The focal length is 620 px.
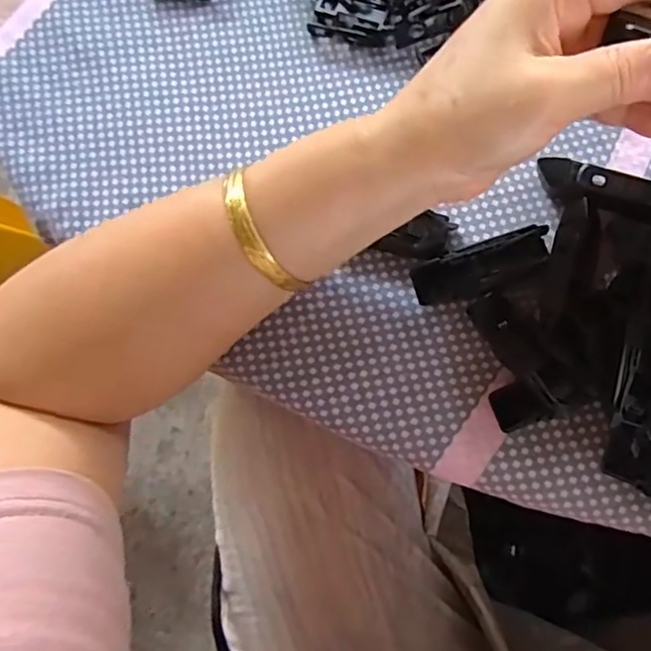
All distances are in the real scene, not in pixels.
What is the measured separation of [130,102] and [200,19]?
0.194ft

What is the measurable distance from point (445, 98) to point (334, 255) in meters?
0.080

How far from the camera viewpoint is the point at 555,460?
0.262 metres

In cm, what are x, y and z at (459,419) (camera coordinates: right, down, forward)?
(6.3, 4.1, 27.6)

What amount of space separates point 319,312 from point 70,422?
4.17 inches

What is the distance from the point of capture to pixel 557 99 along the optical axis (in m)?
0.185

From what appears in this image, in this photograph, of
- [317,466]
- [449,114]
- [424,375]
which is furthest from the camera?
[317,466]

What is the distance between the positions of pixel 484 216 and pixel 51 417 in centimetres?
19.8

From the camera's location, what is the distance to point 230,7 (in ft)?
1.144

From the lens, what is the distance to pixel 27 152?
36.0 cm

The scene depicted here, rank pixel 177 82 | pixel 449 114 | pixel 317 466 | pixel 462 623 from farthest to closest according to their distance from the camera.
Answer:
pixel 462 623
pixel 317 466
pixel 177 82
pixel 449 114

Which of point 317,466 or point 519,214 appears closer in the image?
point 519,214

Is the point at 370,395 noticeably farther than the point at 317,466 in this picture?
No

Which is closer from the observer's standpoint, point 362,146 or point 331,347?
point 362,146

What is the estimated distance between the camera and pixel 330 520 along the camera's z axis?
41.0 cm

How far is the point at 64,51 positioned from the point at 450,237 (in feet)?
0.771

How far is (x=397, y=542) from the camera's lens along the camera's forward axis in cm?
43.9

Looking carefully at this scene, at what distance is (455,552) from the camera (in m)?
0.481

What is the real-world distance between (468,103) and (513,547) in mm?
528

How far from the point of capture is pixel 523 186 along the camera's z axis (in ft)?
0.939

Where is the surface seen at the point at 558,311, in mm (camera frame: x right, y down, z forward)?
(100, -6, 248)

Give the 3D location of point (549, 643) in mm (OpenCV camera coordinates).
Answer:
(178, 244, 478)

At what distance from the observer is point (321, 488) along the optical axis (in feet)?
1.334
